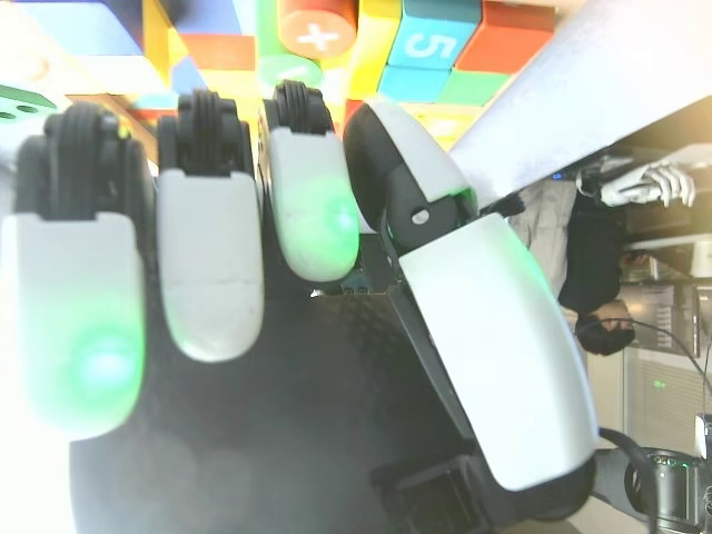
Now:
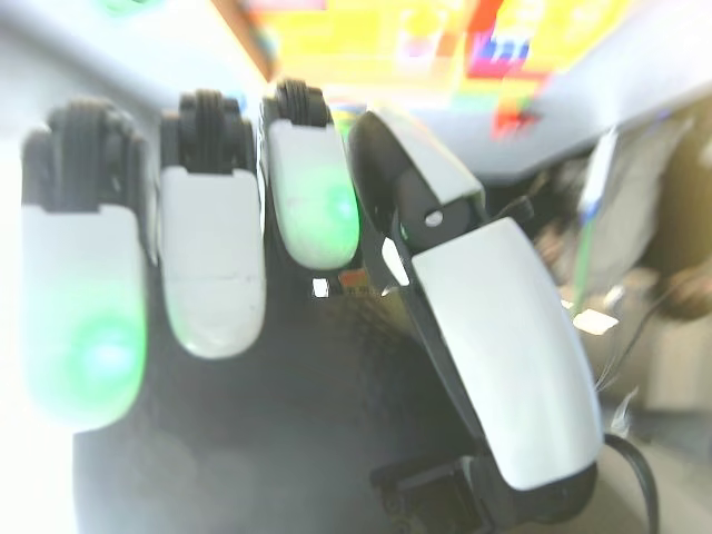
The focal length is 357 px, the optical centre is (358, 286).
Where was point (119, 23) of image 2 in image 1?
[8, 124]
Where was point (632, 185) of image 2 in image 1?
[542, 234]
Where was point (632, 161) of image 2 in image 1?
[540, 214]
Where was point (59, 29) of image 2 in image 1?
out of view
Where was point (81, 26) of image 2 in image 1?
out of view
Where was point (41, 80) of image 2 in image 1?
out of view
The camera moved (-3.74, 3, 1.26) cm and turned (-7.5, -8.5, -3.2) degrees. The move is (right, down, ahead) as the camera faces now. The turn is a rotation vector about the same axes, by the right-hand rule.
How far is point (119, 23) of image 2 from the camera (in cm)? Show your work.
Same point in image 1: (8, 124)
Lens distortion: too large to triangulate
Estimated depth ≈ 25.8 cm
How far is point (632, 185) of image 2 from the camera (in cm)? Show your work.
Same point in image 1: (542, 234)
Lens distortion: too large to triangulate
Estimated depth ≈ 119.3 cm
